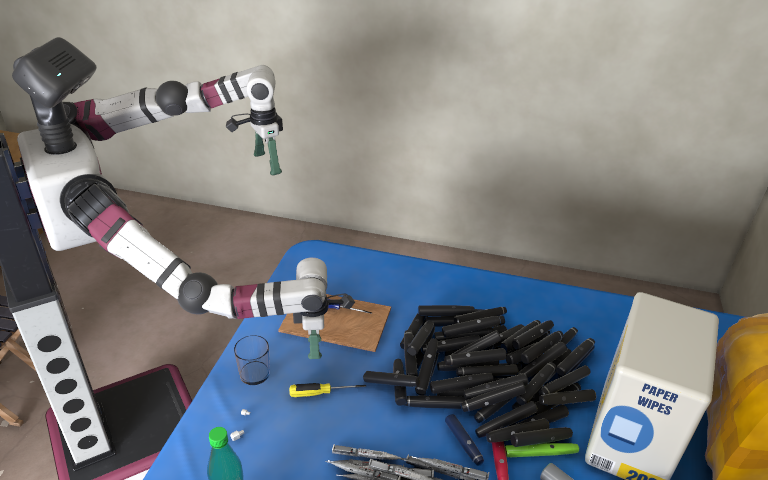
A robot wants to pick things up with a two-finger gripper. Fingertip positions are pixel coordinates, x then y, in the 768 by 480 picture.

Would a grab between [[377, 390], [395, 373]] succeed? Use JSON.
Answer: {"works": true}

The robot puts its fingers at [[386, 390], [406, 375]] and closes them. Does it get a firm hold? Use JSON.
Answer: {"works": true}

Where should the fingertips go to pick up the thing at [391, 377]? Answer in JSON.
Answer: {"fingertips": [[385, 394], [386, 369]]}

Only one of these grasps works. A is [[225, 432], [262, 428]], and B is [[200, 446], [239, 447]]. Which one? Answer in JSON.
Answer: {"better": "B", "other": "finger_hits_object"}

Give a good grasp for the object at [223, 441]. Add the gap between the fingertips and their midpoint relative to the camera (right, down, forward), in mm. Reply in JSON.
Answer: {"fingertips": [[205, 449], [234, 441]], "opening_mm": 51, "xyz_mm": [-287, 360, 1111]}

